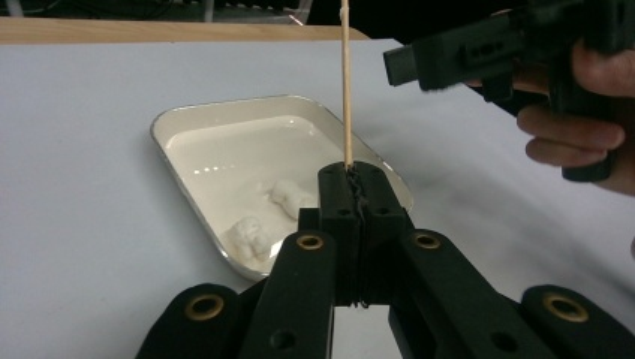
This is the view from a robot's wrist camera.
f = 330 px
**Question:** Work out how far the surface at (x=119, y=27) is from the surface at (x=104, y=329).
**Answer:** 36.2 centimetres

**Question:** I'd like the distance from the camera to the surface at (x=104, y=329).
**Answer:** 14.2 centimetres

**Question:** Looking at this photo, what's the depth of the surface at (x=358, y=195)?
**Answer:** 9.1 centimetres

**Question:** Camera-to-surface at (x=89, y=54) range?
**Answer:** 28.5 centimetres

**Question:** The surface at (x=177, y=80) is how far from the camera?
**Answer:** 29.7 centimetres

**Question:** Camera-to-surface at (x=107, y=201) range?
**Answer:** 18.7 centimetres

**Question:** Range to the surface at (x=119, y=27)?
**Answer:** 37.3 centimetres

